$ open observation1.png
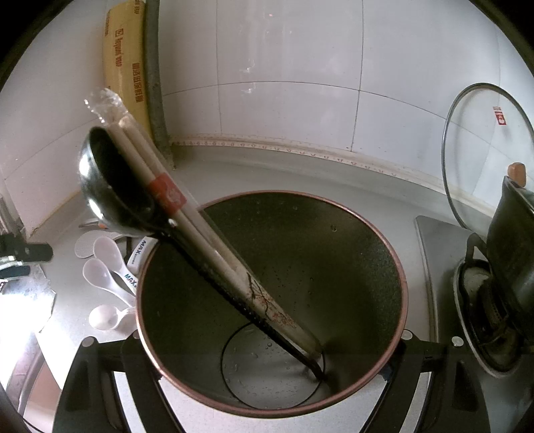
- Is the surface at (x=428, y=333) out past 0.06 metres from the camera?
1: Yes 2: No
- 1
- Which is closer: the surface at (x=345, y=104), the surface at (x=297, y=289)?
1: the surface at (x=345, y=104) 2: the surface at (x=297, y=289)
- 2
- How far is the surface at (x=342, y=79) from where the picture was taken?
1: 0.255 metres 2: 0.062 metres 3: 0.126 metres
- 1
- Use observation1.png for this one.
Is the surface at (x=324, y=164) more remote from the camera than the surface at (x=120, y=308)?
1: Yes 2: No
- 1
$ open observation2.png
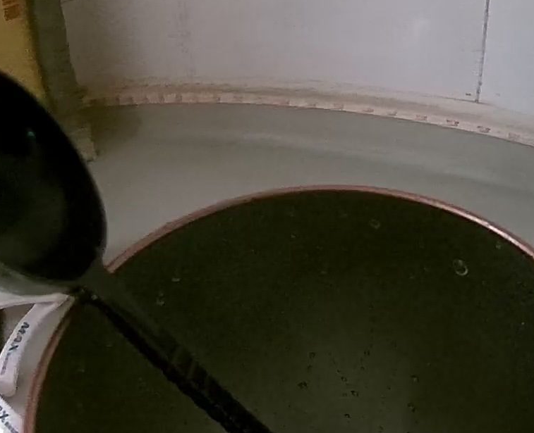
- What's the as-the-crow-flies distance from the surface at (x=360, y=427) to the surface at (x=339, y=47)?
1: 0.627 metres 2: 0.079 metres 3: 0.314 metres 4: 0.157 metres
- 3
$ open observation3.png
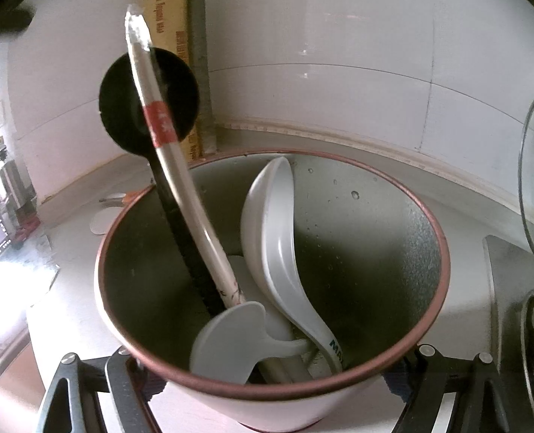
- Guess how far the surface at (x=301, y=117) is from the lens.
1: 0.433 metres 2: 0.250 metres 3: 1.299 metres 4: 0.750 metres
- 1
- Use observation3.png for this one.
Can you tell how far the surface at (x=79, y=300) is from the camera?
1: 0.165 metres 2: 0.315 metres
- 1
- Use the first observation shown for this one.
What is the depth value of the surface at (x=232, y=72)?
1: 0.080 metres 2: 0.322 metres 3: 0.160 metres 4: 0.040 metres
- 2
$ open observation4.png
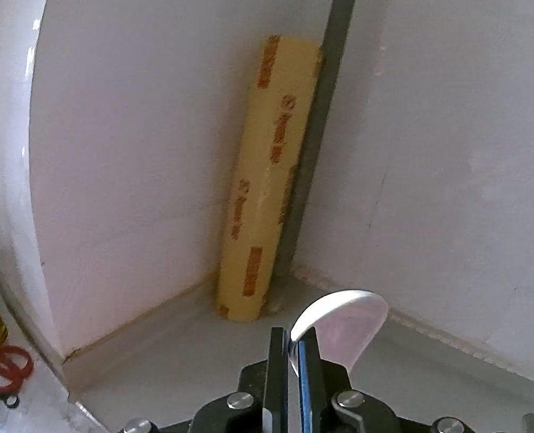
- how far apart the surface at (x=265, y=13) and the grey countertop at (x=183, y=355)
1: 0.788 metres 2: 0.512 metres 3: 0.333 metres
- 2
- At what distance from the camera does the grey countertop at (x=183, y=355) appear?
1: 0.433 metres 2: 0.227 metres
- 1
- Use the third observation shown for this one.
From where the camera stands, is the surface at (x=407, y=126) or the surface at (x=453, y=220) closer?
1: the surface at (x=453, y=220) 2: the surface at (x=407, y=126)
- 1
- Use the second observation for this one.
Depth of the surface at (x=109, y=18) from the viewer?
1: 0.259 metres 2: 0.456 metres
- 2
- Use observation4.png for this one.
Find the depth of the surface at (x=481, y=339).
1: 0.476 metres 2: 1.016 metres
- 1
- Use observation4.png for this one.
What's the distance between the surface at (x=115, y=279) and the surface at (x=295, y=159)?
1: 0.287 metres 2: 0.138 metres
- 1
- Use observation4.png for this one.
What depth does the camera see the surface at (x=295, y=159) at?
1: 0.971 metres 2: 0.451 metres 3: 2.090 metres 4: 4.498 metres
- 2
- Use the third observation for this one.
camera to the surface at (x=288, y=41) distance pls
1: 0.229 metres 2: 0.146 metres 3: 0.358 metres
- 3
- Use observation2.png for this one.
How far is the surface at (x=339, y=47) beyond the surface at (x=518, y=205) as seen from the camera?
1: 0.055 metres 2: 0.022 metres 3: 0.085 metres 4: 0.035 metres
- 1
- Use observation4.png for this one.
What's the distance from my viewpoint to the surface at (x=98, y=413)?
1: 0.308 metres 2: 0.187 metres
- 1
